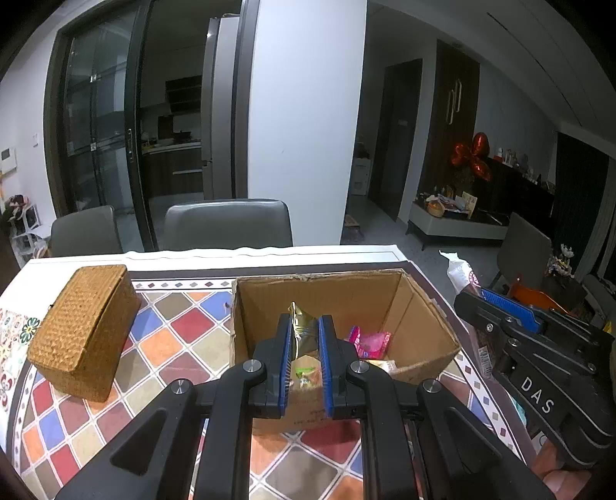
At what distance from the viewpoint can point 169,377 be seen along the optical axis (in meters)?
0.29

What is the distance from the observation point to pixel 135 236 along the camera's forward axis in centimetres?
147.1

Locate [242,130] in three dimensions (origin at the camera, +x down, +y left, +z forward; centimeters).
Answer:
(-68.8, 32.8, 107.2)

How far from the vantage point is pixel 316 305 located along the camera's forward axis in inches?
12.39

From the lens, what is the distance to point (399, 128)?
97.30 inches

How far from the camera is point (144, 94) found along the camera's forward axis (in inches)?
82.76

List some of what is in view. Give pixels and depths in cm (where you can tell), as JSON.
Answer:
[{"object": "cardboard box", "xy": [346, 326], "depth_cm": 35.3}, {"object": "desk", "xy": [184, 338], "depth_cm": 36.0}, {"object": "crinkly gold packet", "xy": [304, 331]}]

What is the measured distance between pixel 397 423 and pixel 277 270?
513 mm

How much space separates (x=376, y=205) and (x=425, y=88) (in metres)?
1.82

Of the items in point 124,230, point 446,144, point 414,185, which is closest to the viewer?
point 124,230

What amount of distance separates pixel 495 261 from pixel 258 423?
3078mm

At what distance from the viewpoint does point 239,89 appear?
3.092 feet

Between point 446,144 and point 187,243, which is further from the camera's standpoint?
point 446,144

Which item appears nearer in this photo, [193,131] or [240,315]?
[240,315]

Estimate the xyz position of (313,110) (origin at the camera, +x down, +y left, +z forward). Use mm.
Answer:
(-802, -43, 1069)

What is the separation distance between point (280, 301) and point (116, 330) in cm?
30.2

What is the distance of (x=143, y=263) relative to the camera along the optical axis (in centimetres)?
52.6

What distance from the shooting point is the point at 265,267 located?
0.56m
